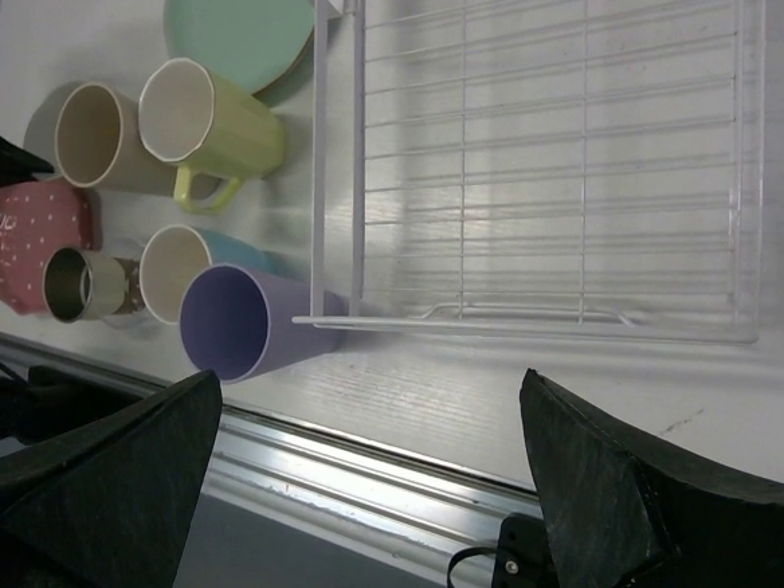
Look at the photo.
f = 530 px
Query: Distance from the end of the fingers to the lavender cup @ (239, 334), please.
Result: 30.2 cm
Query: sideways move needed to align with the yellow cup @ (236, 141)?
Result: Left 12.1 cm
Query: would 20 cm of forward travel leave the gripper short of the yellow cup @ (236, 141)
True or false?
Result: True
